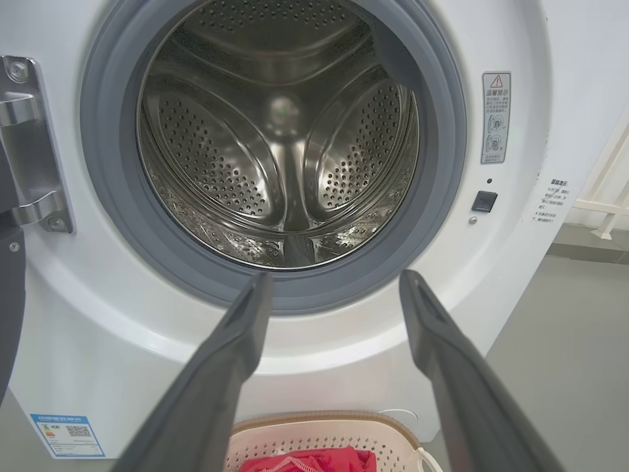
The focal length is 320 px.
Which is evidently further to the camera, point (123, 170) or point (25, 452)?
point (25, 452)

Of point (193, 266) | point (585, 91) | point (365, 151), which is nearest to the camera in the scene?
point (585, 91)

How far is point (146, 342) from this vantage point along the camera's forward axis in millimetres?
368

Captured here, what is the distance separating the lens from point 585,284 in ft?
4.42

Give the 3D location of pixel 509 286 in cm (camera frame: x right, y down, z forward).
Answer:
(22.1, 5.7, 34.7)

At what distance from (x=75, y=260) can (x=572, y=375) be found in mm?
1209

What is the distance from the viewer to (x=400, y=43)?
0.860ft

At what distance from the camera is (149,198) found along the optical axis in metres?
0.32

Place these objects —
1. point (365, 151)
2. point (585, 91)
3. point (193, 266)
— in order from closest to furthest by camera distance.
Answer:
1. point (585, 91)
2. point (193, 266)
3. point (365, 151)

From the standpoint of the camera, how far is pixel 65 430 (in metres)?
0.41

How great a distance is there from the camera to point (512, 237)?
1.053 feet

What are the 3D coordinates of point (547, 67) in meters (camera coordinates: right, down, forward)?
(0.184, -0.134, 0.242)

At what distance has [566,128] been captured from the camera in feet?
0.86

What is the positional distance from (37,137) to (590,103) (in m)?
0.45

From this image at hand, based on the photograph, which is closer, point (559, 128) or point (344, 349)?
point (559, 128)

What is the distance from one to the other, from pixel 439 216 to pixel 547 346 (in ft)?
3.19

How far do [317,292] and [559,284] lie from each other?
1473 mm

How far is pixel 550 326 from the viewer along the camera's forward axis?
3.513ft

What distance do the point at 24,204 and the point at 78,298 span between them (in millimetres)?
115

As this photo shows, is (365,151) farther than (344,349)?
Yes

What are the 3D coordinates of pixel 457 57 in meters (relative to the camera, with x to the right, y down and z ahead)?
(0.115, -0.144, 0.254)

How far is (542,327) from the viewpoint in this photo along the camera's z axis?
3.454 ft

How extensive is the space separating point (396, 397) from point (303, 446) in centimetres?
15.6
